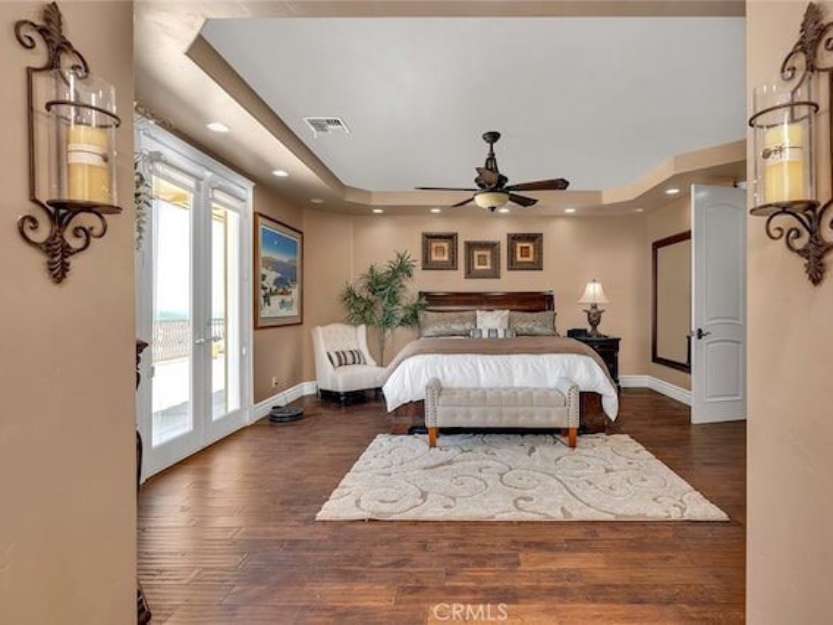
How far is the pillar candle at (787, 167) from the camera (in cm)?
116.0
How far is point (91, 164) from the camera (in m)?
1.192
